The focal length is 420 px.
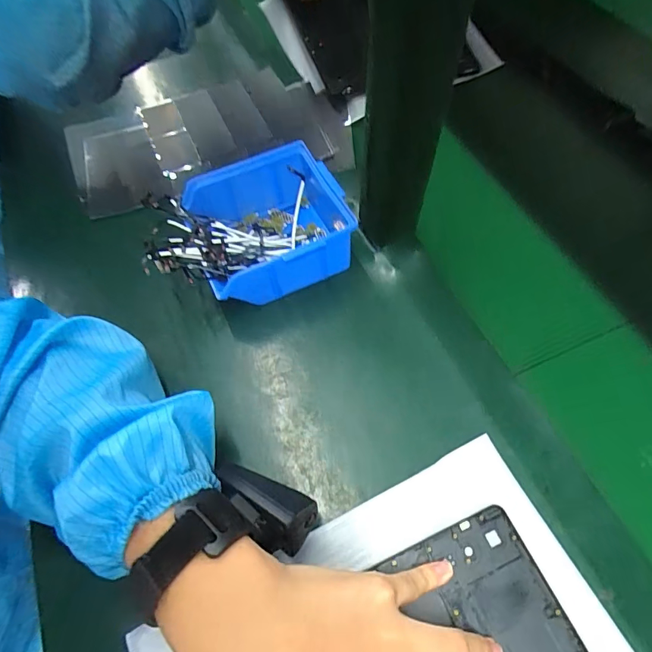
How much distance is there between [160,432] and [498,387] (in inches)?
10.45

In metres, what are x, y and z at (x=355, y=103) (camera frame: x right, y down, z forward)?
(0.036, -0.275, 0.518)

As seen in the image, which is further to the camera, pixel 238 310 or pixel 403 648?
pixel 238 310

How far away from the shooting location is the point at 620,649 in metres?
0.260

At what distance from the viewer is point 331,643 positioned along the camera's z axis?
0.202 m

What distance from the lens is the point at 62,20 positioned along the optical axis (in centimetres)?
40.9

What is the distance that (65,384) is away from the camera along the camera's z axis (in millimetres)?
265

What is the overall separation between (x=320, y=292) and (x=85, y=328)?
20.3 cm

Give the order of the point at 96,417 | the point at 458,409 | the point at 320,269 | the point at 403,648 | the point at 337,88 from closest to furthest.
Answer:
the point at 403,648 < the point at 96,417 < the point at 458,409 < the point at 320,269 < the point at 337,88

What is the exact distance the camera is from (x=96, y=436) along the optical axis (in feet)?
0.788

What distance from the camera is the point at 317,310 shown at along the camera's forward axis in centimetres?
40.8

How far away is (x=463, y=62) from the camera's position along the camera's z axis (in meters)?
0.526

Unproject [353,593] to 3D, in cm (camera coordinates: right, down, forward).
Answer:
(1.5, 14.2, 22.1)

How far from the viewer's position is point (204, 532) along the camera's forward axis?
219 millimetres

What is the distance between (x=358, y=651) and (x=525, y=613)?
5.28 inches

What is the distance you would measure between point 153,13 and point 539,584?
0.570 metres

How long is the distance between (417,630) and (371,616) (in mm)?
34

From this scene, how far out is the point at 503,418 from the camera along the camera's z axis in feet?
1.112

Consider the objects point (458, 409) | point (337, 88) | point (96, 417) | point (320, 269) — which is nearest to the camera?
point (96, 417)

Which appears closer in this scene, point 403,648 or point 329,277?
point 403,648

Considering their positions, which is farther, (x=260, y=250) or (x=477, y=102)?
(x=477, y=102)

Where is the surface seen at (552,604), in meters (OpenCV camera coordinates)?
(0.148, 0.182, 0.273)

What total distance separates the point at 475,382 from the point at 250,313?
0.696 ft
